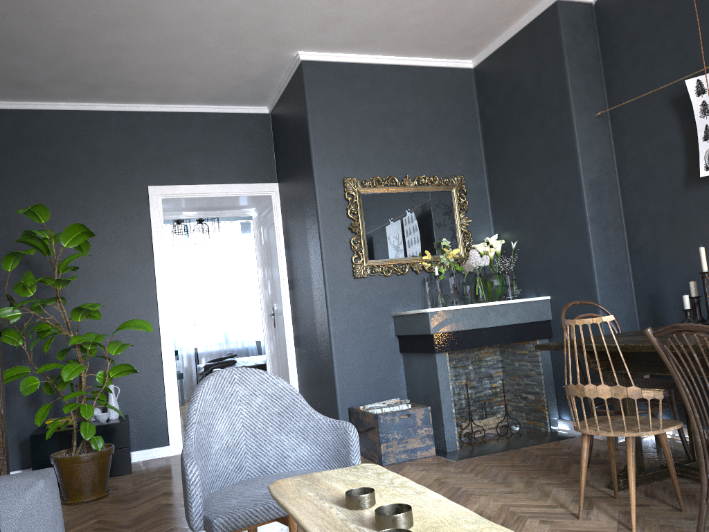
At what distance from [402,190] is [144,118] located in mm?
2371

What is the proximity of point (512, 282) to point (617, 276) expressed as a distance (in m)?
0.77

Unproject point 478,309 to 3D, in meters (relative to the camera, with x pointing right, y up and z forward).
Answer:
(0.86, -0.24, 4.26)

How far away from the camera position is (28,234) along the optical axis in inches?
155

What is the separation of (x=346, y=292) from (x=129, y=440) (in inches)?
76.3

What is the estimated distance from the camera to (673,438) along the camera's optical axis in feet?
12.6

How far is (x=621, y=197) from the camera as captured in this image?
4146 millimetres

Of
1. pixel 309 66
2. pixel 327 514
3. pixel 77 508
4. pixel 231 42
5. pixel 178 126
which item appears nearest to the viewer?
pixel 327 514

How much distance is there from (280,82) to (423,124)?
126 cm

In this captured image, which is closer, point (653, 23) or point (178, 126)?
point (653, 23)

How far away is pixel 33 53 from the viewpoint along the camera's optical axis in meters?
4.22

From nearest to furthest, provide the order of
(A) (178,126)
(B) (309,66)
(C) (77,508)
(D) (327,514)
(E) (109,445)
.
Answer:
1. (D) (327,514)
2. (C) (77,508)
3. (E) (109,445)
4. (B) (309,66)
5. (A) (178,126)

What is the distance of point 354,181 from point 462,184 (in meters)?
0.93

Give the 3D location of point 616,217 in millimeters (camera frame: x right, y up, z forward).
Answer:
(1760, 389, 4123)

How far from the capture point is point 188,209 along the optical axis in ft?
20.2

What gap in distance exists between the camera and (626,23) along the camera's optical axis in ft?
13.1

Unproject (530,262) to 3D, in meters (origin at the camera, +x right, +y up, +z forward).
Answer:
(1.33, 0.10, 4.65)

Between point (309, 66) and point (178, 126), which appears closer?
point (309, 66)

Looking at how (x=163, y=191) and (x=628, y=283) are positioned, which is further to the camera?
(x=163, y=191)

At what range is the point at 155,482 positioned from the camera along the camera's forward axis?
13.7 ft

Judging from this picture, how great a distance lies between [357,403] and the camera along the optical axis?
4520mm

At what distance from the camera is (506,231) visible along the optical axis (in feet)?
16.1

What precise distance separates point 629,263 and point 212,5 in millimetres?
3189
